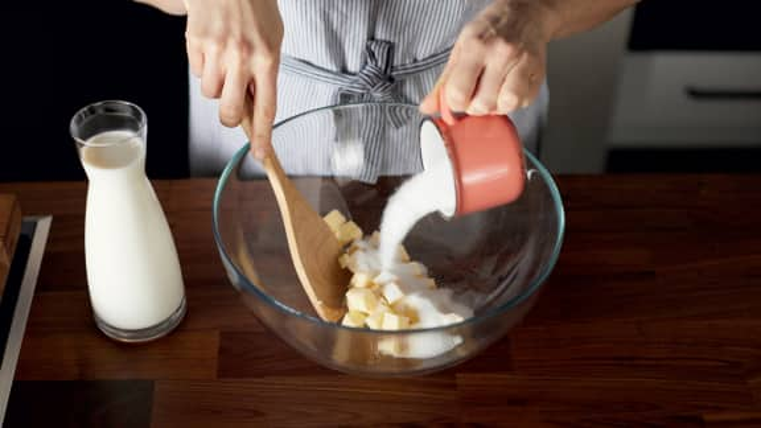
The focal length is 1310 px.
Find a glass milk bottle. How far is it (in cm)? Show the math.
Location: (126, 227)
Edge pixels: (105, 103), (144, 338)
Span in pixels = sqrt((144 - 105)^2 + (338 - 103)^2) = 238 px
True span: about 17.8 cm
Distance = focal length * true span / span in pixels = 1310 * 17.8 / 238 = 98.0 cm
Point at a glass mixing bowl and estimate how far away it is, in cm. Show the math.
Location: (362, 193)
Edge pixels: (214, 198), (542, 280)
Span in pixels = sqrt((542 - 214)^2 + (280 - 198)^2) = 338 px
True span: about 27.5 cm
Distance = focal length * true span / span in pixels = 1310 * 27.5 / 338 = 106.6 cm
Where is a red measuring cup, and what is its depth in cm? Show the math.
Location: (480, 157)
Edge pixels: (439, 91), (509, 202)
Span in pixels = sqrt((509 - 439)^2 + (202 - 91)^2) = 131 px
True span: about 9.5 cm
Distance = focal length * true span / span in pixels = 1310 * 9.5 / 131 = 95.0 cm
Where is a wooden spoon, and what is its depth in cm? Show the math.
Location: (307, 239)
Edge pixels: (246, 102), (341, 316)
Span in pixels = sqrt((341 - 246)^2 + (316 - 102)^2) = 234 px
True span: about 18.1 cm
Distance = focal length * true span / span in pixels = 1310 * 18.1 / 234 = 101.3 cm
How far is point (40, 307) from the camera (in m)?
1.05
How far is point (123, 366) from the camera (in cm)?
101.0
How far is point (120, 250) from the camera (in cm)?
97.1
